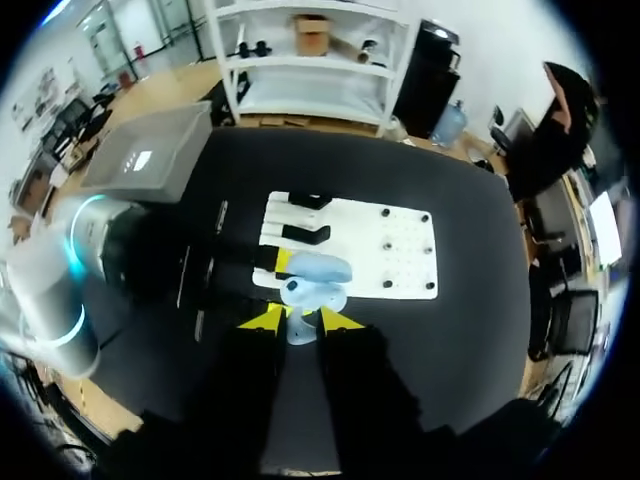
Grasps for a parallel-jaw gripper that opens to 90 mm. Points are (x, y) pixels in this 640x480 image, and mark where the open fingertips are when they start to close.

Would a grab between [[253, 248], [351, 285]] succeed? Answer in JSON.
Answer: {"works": true}

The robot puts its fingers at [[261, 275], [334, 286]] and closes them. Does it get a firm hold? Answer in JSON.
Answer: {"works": false, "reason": "too_narrow"}

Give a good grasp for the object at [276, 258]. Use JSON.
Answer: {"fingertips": [[286, 316], [307, 248]]}

